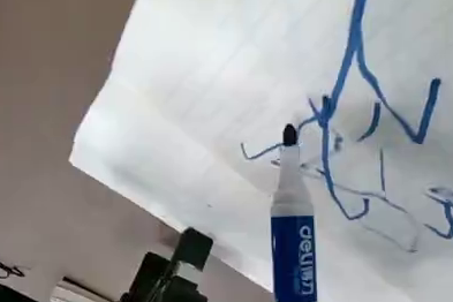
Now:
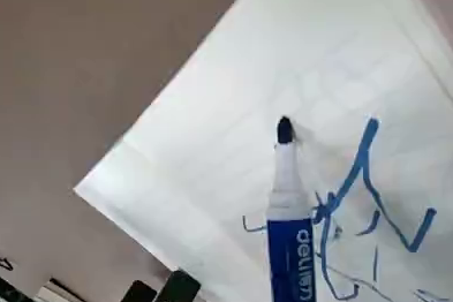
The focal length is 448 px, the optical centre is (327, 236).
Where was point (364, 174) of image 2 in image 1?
[359, 58]
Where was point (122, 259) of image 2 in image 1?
[129, 235]
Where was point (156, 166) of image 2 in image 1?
[145, 106]
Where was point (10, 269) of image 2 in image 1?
[22, 275]
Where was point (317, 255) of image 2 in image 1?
[323, 169]
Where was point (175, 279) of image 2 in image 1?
[186, 239]
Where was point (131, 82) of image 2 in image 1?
[105, 15]
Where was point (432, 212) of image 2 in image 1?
[437, 84]
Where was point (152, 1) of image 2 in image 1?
out of view
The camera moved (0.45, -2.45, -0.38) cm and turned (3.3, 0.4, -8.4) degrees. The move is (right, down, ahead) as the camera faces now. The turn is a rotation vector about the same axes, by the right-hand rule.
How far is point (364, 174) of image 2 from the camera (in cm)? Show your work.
In image 1: (359, 58)
Lens distortion: small
Without the rotation = (359, 58) rotated by (-3.3, -0.4, 8.4) degrees = (378, 93)
Parallax in y = 93 - 174 = -81 px
Pixels from centre = 93 - 236 = -143 px
Depth = (focal length * move down - pixels from centre * move ahead) / parallax = (448 * (-2.45) - (-143) * (-0.38)) / (-81) = (-1097.6 - 54.34) / (-81) = -1151.94 / (-81) = 14.2 cm
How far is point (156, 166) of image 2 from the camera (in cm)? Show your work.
In image 1: (145, 106)
Lens distortion: small
Without the rotation = (145, 106) rotated by (-3.3, -0.4, 8.4) degrees = (163, 108)
Parallax in y = 108 - 166 = -58 px
Pixels from centre = 108 - 236 = -128 px
Depth = (focal length * move down - pixels from centre * move ahead) / parallax = (448 * (-2.45) - (-128) * (-0.38)) / (-58) = (-1097.6 - 48.64) / (-58) = -1146.24 / (-58) = 19.8 cm
